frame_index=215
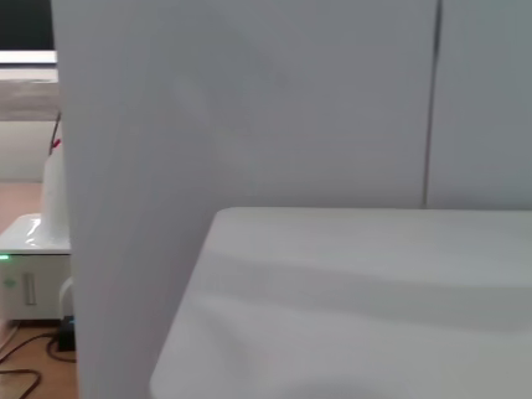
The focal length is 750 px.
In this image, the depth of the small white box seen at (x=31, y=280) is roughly 181 cm.
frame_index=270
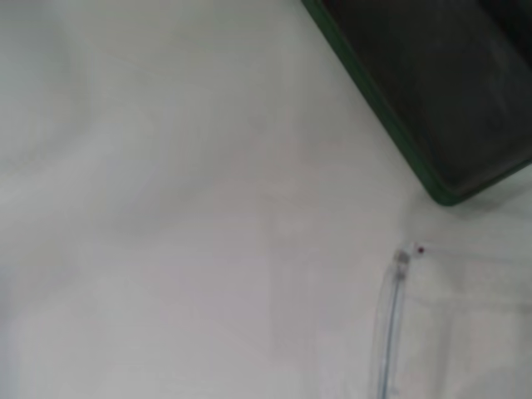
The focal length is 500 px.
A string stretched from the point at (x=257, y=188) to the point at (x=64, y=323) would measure 11 cm.
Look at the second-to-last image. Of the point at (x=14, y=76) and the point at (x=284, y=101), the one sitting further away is the point at (x=14, y=76).
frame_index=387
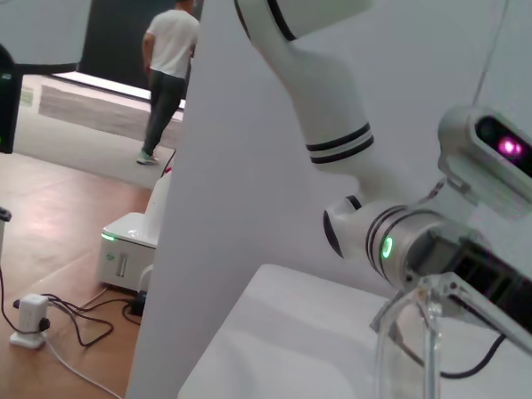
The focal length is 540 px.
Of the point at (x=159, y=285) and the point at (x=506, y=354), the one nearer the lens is the point at (x=506, y=354).
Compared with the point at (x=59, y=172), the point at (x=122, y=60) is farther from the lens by 174 cm.
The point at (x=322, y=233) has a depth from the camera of 75 cm.
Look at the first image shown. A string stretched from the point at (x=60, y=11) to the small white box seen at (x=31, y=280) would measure 122 cm.
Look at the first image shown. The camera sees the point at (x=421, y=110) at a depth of 74 cm.
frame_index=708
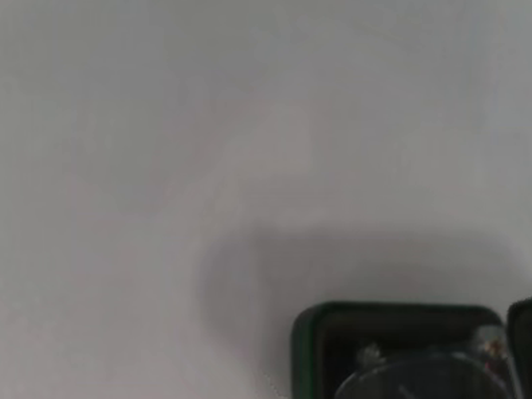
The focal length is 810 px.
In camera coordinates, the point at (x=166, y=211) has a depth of 25 cm.
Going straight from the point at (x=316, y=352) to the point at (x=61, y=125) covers 10 cm.
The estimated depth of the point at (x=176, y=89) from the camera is 26 cm.
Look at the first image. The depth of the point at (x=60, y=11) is 71 cm.
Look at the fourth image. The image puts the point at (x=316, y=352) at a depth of 24 cm.
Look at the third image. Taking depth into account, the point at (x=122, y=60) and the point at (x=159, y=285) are 434 cm apart.
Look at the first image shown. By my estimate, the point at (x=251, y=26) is 71 cm from the camera.
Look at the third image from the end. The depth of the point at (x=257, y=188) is 26 cm.
